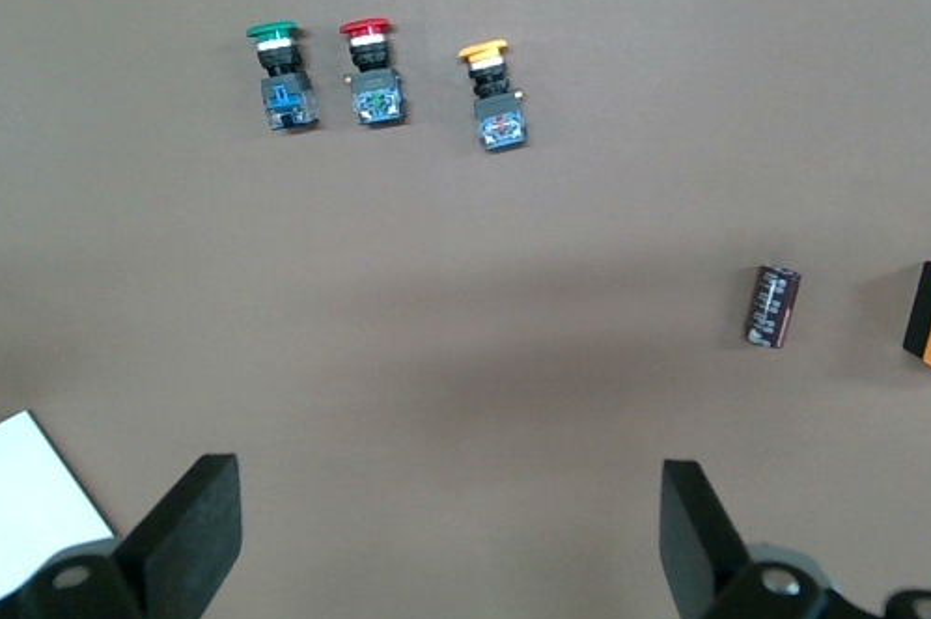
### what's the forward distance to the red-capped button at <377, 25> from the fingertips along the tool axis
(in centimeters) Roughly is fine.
41cm

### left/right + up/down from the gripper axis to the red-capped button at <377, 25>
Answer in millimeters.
left by 82mm, then up by 159mm

